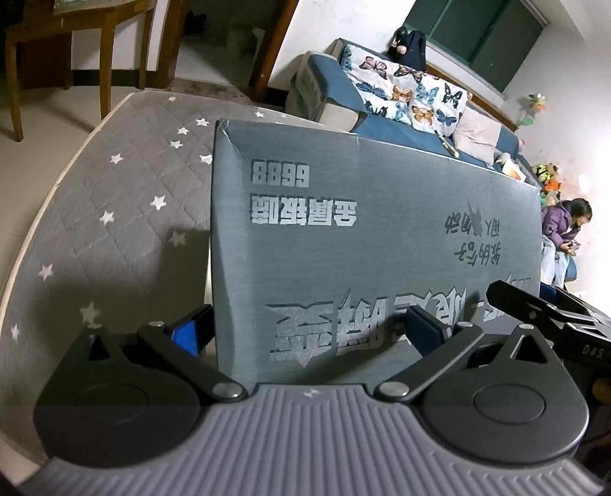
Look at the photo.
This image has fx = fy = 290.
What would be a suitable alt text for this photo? A robotic gripper holds up a flat grey box with printed lettering in a living room with a blue sofa.
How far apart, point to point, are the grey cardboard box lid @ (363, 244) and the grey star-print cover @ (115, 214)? 338 mm.
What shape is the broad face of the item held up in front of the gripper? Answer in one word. Rectangular
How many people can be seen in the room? One person
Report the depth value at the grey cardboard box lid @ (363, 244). 141 mm.
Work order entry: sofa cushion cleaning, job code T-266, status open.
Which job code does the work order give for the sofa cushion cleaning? T-266
